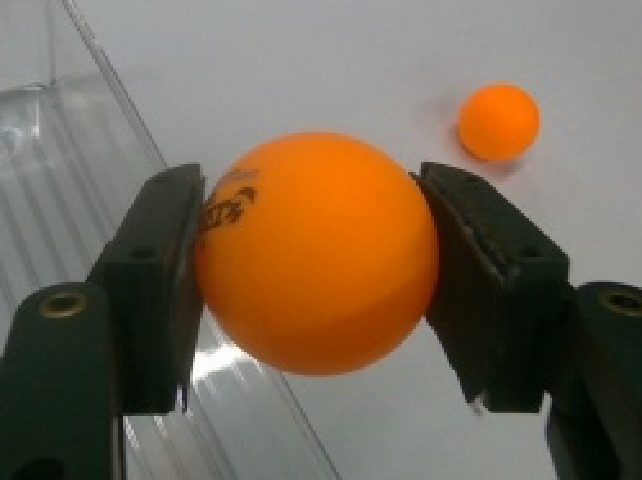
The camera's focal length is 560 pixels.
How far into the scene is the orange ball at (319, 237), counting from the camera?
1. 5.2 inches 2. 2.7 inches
2.

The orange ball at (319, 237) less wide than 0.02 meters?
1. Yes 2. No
2.

